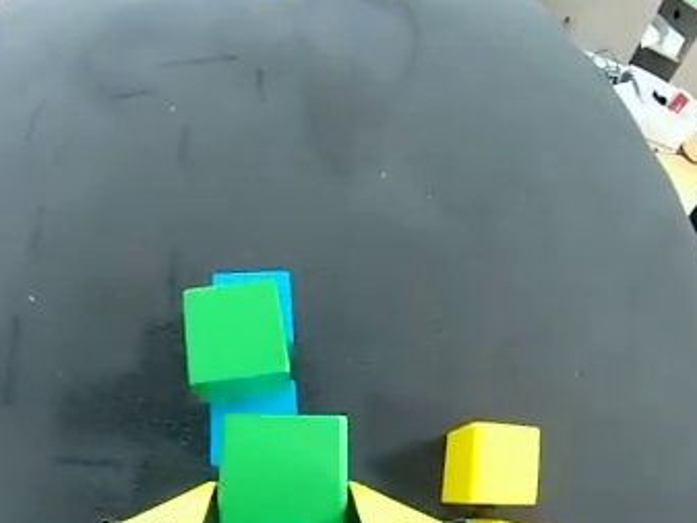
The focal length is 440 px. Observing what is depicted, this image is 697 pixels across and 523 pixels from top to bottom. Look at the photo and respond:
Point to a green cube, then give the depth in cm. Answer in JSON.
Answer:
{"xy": [282, 472], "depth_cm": 9.3}

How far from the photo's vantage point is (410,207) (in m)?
0.23

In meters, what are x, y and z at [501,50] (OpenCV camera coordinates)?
(0.144, -0.194, 0.349)

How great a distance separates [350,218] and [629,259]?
0.19 m

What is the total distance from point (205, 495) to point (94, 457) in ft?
0.32

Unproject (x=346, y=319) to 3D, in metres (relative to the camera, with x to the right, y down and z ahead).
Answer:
(-0.001, 0.026, 0.197)

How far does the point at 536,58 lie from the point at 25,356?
17.84 inches

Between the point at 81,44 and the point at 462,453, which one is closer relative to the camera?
the point at 462,453

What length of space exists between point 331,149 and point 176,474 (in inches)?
7.47

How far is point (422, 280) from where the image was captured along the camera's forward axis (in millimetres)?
213

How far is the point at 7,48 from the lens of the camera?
29.5 centimetres

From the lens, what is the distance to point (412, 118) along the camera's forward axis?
275 mm

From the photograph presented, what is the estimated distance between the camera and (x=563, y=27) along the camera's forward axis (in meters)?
0.42

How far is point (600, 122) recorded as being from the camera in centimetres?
32.2

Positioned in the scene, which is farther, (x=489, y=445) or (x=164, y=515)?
(x=489, y=445)

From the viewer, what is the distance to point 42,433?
14.6cm

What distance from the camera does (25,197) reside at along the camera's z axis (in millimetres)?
208
